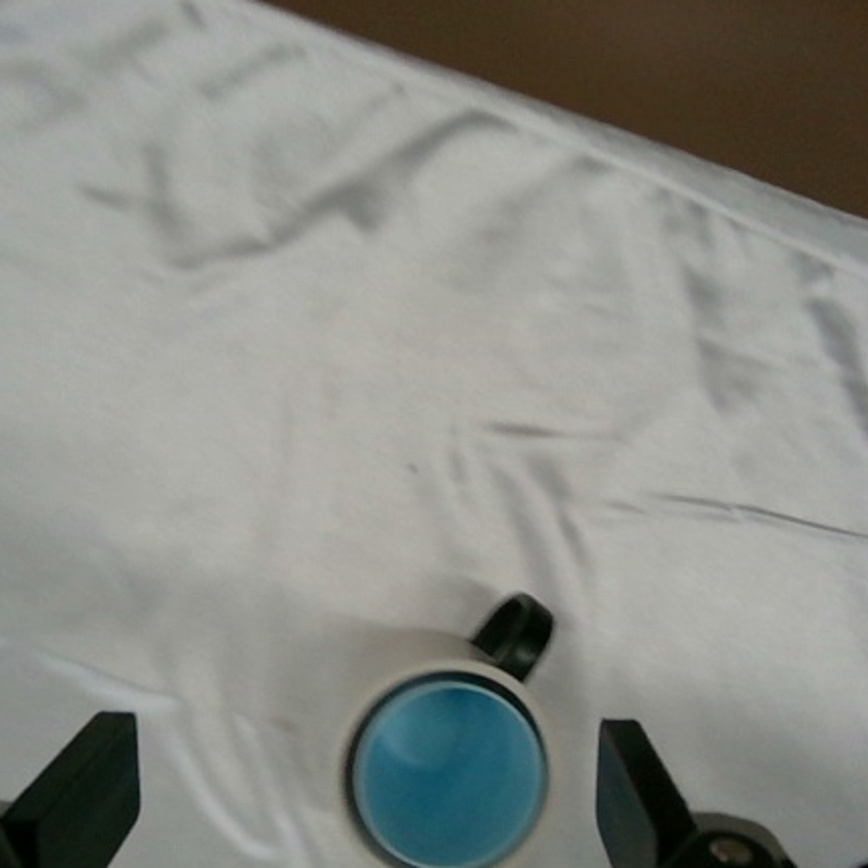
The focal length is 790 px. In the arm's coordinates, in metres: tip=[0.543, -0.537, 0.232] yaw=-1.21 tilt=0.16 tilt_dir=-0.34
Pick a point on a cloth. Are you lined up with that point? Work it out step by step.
Cloth: pixel (207, 332)
Where the gripper would land: (353, 595)
Offset right in the picture ≈ -0.072 m
Offset up in the picture ≈ 0.136 m
Picture right, in the arm's axes = (cos(yaw), sin(yaw)) = (cos(-1.21), sin(-1.21)) = (0.353, -0.936)
Picture up, in the arm's axes = (-sin(yaw), cos(yaw)) = (0.936, 0.353)
Move = offset right × picture right + offset up × picture up = -0.072 × (0.353, -0.936) + 0.136 × (0.936, 0.353) = (0.102, 0.115) m
Goal = tip + move = (0.543, -0.537) + (0.102, 0.115) = (0.645, -0.422) m
Length of the move = √(0.102² + 0.115²) = 0.154 m
Lined up (within 0.02 m)? 0.154 ≥ 0.02, so no
